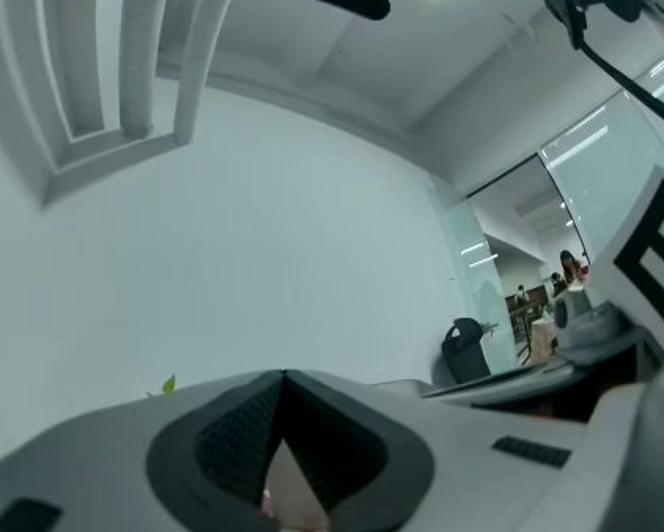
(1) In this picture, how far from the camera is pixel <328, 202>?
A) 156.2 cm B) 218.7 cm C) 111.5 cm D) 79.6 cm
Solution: C
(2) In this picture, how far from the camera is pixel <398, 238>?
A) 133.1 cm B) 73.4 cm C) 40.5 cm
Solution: A
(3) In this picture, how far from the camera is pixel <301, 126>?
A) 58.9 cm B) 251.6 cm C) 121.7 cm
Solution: C
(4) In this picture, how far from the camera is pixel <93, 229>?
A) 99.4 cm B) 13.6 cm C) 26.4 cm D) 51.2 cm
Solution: D
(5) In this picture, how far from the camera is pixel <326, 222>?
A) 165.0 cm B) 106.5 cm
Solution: B
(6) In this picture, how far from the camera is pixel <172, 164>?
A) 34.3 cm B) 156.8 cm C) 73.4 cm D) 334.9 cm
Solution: C
